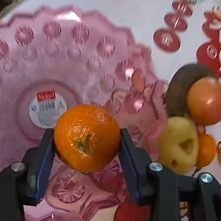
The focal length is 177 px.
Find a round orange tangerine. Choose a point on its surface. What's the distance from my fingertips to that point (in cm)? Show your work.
Where the fingertips would meet: pixel (87, 135), depth ≈ 12.9 cm
Round orange tangerine: pixel (87, 138), depth ≈ 9.5 cm
Forward = object depth - fingertip depth = 9.5 - 12.9 = -3.4 cm
Right of the fingertips ≈ 0.0 cm
Down from the fingertips ≈ -0.8 cm
Total distance = √(forward² + right² + down²) = √((-3.4)² + 0.0² + (-0.8)²) = 3.5 cm
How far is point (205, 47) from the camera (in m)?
0.295
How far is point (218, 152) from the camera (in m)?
0.205
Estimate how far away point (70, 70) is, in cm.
25.7
